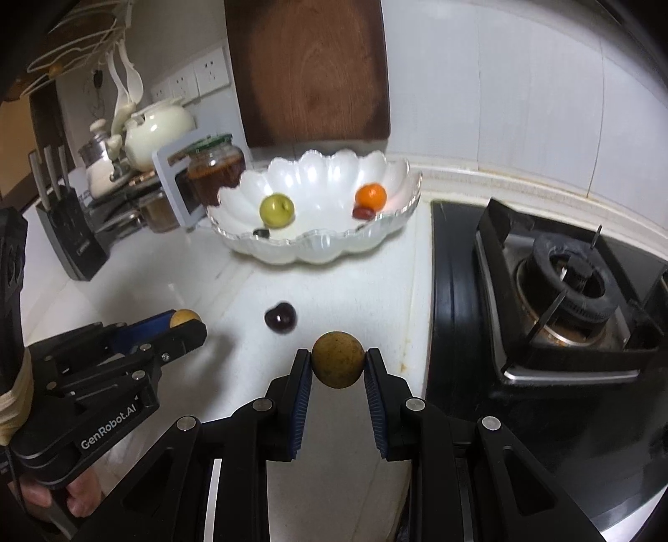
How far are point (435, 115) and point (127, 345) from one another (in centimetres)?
47.3

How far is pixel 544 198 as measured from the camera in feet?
1.088

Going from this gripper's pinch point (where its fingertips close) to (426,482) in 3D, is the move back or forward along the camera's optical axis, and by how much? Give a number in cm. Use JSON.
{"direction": "back", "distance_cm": 8.4}

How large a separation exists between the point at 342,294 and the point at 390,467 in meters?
0.167

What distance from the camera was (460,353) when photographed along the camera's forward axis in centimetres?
18.9

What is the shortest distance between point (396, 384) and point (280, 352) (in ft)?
0.472

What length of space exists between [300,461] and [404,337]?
130 millimetres

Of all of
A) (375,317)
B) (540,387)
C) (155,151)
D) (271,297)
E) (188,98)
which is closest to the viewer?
(540,387)

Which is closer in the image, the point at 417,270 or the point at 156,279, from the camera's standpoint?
the point at 417,270

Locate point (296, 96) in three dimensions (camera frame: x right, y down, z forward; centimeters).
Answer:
(-6.8, -31.1, 33.3)

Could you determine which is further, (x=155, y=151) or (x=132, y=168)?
(x=132, y=168)

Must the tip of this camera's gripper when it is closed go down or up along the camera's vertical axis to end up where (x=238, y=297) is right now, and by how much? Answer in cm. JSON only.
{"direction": "up", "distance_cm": 2.4}

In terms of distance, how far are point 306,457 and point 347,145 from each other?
45.0 centimetres

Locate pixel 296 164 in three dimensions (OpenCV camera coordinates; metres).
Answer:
(-0.072, -0.213, 0.410)

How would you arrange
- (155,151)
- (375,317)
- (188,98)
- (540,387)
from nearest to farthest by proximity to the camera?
(540,387), (375,317), (155,151), (188,98)

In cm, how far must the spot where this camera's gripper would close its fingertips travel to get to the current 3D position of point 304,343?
9.7

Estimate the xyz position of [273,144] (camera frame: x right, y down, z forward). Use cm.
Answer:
(-11.8, -26.0, 40.9)

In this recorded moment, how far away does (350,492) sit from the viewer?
5.04 inches

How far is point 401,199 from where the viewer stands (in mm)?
325

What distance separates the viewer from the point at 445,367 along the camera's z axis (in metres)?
0.182

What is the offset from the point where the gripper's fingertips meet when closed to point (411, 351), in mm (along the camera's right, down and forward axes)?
(60, 17, 72)

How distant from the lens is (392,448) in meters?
0.064

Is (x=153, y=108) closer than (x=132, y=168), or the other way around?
(x=153, y=108)

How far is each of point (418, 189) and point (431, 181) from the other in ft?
0.473

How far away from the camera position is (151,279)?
1.071 ft

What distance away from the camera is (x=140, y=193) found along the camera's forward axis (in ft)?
1.186

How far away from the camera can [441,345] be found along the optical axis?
19.8 cm
